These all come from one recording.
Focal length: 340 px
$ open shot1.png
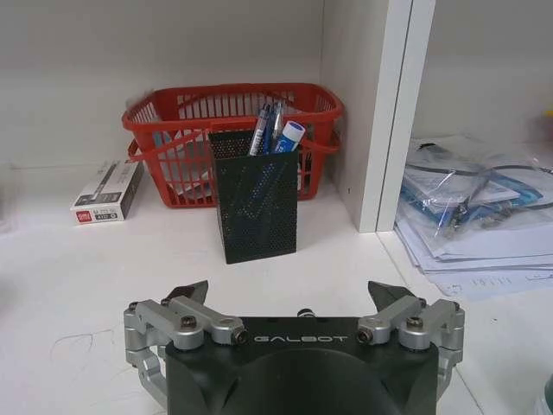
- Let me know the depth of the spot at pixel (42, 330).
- approx. 266mm
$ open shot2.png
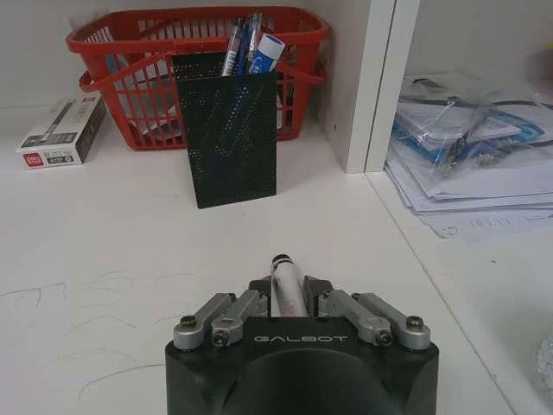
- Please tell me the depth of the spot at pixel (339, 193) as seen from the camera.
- approx. 310mm
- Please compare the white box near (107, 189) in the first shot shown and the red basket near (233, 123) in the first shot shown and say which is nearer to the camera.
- the red basket
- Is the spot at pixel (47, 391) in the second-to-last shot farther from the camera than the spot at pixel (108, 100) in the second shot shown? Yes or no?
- no
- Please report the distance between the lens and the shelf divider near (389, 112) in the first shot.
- approx. 302mm
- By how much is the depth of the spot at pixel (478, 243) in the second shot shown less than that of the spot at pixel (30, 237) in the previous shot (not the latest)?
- 120mm
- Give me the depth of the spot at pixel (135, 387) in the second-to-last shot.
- approx. 225mm
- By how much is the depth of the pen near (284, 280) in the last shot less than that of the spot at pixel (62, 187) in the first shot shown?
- 273mm
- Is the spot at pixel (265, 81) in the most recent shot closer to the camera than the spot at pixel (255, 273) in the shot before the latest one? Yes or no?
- yes
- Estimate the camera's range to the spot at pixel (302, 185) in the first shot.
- approx. 418mm
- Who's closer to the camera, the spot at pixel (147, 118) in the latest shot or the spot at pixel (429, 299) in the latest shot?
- the spot at pixel (429, 299) in the latest shot
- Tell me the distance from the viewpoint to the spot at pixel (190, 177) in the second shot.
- approx. 332mm
